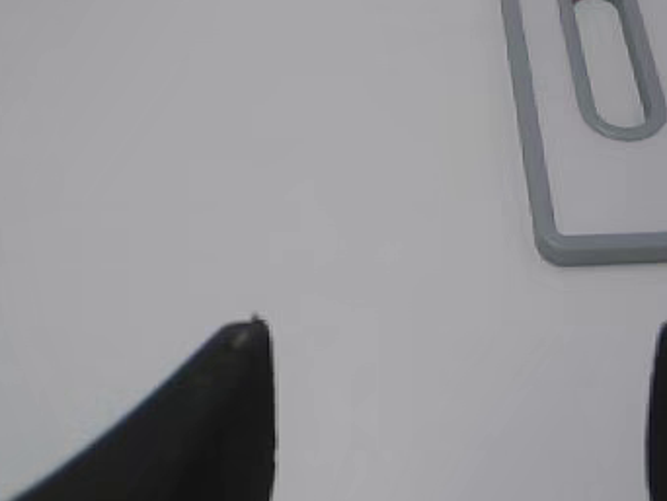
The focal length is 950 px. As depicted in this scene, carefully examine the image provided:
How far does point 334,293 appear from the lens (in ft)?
1.289

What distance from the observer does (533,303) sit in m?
0.382

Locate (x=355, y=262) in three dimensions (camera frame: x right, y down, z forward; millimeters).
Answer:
(9, 5, 400)

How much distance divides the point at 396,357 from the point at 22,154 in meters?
0.197

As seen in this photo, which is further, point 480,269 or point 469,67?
point 469,67

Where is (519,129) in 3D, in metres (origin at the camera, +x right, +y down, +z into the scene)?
(0.084, -0.054, 0.426)

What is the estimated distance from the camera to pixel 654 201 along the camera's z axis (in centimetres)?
39.6

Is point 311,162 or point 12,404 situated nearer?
point 12,404

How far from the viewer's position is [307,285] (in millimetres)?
397

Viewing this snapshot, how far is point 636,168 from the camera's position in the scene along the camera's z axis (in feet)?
1.334

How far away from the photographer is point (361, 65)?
46.1cm

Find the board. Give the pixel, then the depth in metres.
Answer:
[541, 170], 0.411 metres

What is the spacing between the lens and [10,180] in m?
0.440

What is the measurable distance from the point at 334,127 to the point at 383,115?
2.3cm

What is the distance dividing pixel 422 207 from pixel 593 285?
0.263 ft

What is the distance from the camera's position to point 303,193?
0.422 m

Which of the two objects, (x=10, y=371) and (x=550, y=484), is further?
(x=10, y=371)

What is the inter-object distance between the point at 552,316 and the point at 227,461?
0.293m
